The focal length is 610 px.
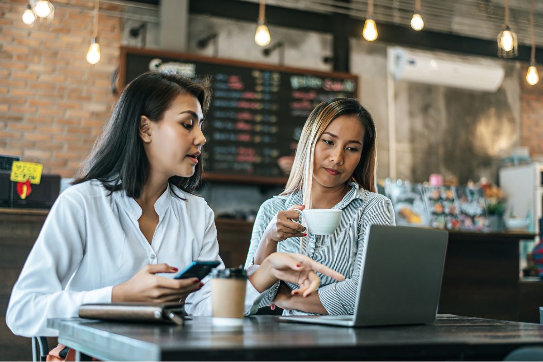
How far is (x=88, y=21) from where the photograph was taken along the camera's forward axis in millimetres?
5844

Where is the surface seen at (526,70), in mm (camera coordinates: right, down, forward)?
(3098, -1342, 7387)

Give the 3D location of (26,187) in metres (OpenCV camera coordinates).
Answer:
(-1.41, 0.04, 3.50)

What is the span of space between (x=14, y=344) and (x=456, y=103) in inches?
215

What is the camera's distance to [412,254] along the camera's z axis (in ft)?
4.66

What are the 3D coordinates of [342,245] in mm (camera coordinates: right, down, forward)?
(245, 225, 2107)

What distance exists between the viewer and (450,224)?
18.1 feet

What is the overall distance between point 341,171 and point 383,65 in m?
4.89

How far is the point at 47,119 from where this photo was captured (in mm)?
5641

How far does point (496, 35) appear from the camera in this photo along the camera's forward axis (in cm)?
736

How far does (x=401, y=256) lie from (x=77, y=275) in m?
0.88

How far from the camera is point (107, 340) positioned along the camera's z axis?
108 centimetres

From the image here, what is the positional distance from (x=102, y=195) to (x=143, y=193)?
150 millimetres

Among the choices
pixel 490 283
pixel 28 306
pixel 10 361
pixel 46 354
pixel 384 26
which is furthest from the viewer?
pixel 384 26

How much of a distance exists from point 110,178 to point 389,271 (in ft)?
2.90

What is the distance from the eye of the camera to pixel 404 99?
6809 mm

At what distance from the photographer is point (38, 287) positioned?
1472mm

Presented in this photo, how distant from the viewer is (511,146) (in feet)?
23.7

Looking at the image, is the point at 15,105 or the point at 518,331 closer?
the point at 518,331

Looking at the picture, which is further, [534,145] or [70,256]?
[534,145]

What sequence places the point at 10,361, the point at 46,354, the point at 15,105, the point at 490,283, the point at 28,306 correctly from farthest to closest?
the point at 15,105, the point at 490,283, the point at 10,361, the point at 46,354, the point at 28,306

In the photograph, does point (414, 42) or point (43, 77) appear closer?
point (43, 77)

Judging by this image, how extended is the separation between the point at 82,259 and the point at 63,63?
4492 millimetres
